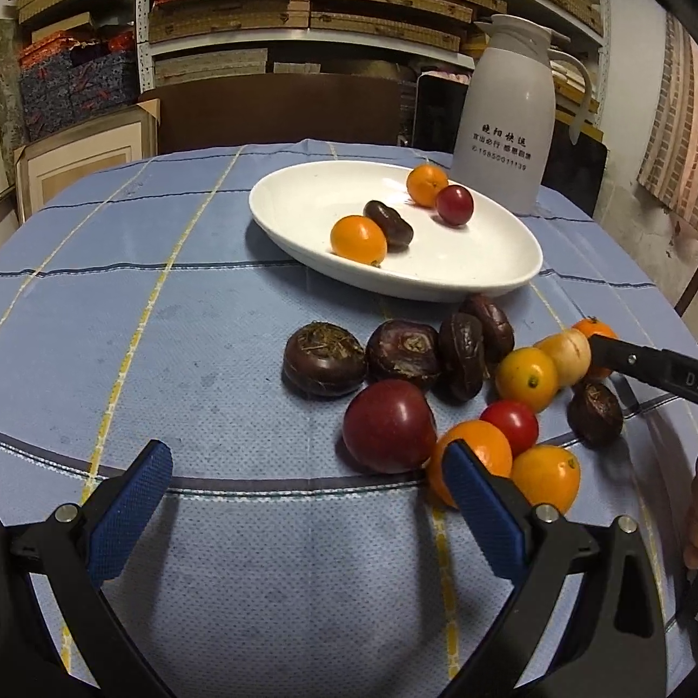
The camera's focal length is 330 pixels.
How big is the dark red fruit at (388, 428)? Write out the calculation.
Actual span ≈ 3.7 cm
Edge pixels: (381, 380), (395, 473)
Span in pixels = √((395 − 381)² + (473 − 380)²) = 94 px
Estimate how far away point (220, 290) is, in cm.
21.9
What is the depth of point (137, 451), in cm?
13.8
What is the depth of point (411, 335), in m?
0.16
